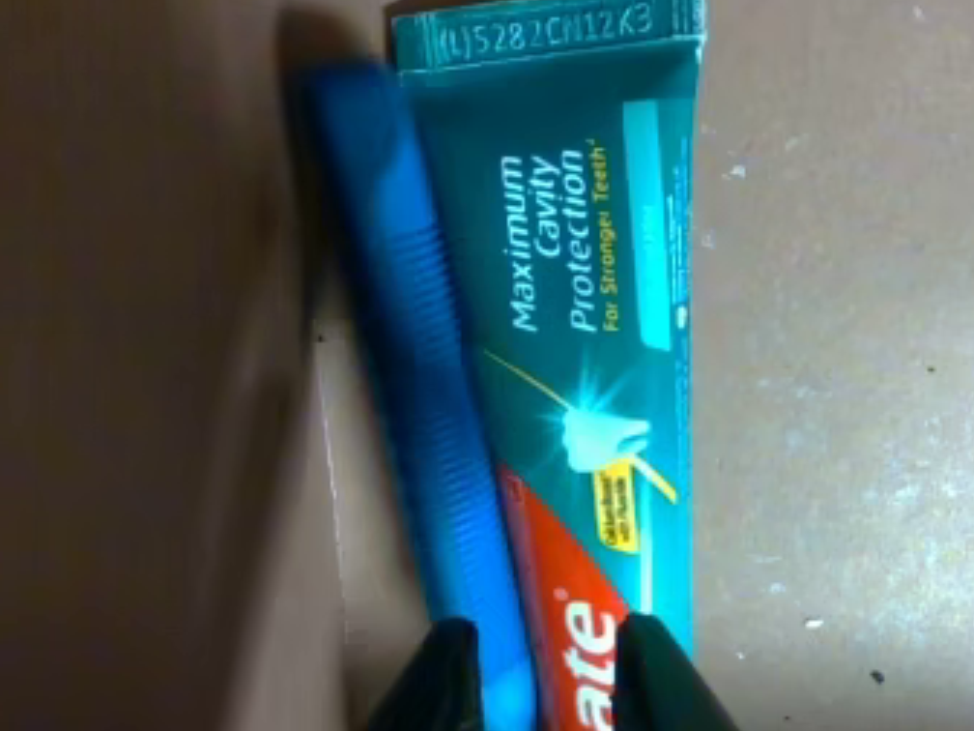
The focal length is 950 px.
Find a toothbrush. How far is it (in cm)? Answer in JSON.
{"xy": [358, 114], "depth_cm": 10.8}
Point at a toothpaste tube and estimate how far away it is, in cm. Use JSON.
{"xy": [549, 79], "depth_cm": 10.6}
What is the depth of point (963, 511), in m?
0.133
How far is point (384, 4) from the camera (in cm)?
11.1
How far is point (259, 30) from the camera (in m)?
0.108
